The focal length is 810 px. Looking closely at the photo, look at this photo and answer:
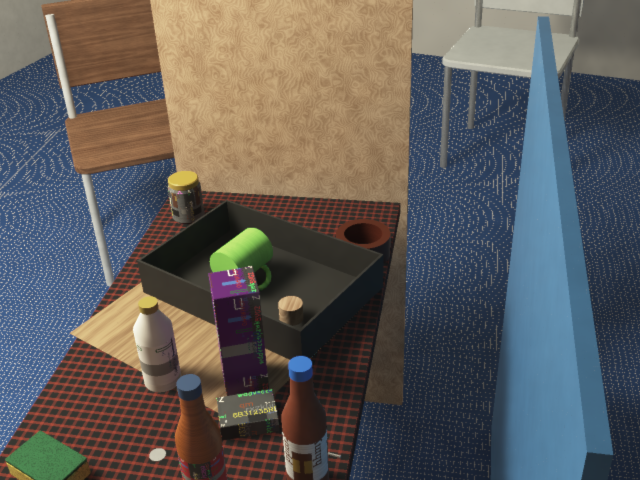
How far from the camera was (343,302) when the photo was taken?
4.644 ft

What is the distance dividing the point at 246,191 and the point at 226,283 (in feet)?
2.357

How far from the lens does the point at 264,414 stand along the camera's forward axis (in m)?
1.229

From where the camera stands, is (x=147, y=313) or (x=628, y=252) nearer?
(x=147, y=313)

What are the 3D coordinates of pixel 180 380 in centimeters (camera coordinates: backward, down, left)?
(-100.7, 17.6, 17.5)

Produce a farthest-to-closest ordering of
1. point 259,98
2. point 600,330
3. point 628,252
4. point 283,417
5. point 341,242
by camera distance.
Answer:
point 628,252
point 600,330
point 259,98
point 341,242
point 283,417

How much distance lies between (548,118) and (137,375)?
0.775 m

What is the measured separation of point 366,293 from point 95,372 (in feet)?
1.636

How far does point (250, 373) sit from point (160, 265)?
0.376 m

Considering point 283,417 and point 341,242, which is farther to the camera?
point 341,242

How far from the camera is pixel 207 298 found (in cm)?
142.9

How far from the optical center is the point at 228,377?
4.194 feet

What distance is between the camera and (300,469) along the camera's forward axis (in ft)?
3.582

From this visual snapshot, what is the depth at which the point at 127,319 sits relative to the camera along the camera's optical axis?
1479 millimetres

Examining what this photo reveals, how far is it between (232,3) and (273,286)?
23.53 inches

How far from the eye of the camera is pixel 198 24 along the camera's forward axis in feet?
5.587

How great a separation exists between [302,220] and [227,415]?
1.994ft

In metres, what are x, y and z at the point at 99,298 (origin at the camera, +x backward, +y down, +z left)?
(-2.661, 0.194, 0.733)

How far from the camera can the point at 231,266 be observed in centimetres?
147.8

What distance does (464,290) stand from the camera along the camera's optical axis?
262.5 centimetres

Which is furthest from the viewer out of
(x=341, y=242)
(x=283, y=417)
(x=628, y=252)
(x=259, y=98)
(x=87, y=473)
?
(x=628, y=252)

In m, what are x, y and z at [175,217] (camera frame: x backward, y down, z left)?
(-1.742, -0.049, 0.313)

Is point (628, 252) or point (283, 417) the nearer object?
point (283, 417)
